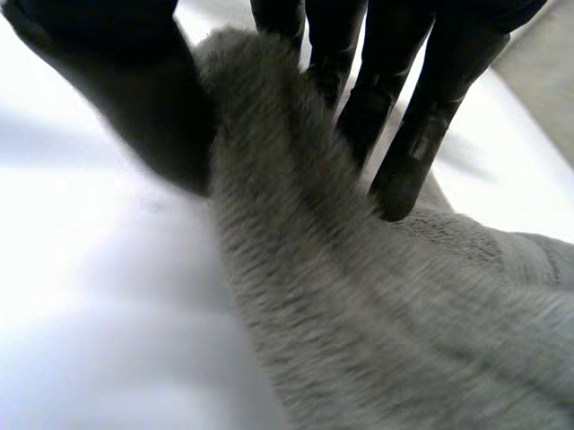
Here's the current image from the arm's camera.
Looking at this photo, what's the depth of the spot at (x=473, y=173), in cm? 46.7 cm
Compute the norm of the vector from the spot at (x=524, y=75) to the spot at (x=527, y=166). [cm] 33.2 cm
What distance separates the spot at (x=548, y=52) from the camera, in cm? 73.5 cm
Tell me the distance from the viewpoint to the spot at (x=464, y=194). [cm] 42.1 cm
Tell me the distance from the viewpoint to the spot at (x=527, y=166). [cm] 56.9 cm
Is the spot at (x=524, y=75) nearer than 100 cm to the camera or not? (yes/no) yes
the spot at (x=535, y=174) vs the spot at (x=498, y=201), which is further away the spot at (x=535, y=174)
